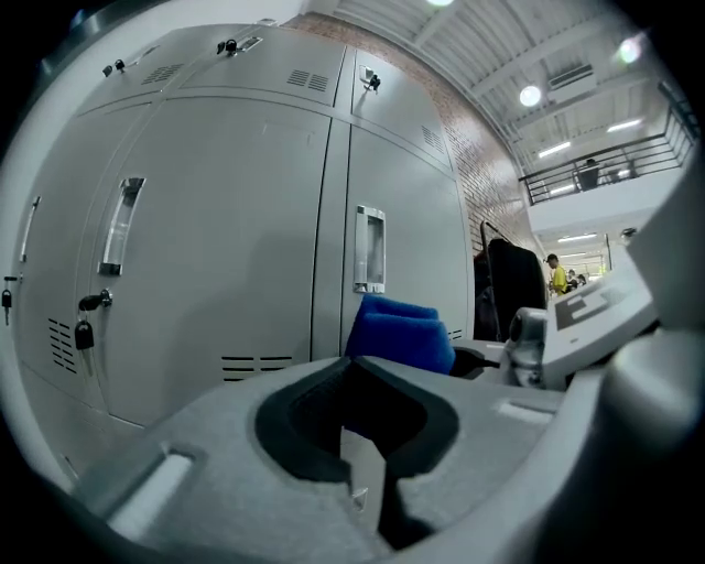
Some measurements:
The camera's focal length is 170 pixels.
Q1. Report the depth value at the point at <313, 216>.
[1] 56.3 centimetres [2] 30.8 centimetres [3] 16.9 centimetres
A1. 3

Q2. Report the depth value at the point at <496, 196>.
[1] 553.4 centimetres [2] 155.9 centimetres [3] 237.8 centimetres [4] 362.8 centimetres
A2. 2

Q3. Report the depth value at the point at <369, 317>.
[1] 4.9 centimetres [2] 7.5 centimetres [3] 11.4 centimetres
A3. 3

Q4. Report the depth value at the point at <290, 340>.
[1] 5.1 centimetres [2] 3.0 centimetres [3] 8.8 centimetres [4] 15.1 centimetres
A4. 4

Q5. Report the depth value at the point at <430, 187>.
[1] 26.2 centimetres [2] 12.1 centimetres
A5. 1

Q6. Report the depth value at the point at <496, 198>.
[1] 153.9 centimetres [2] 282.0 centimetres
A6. 1

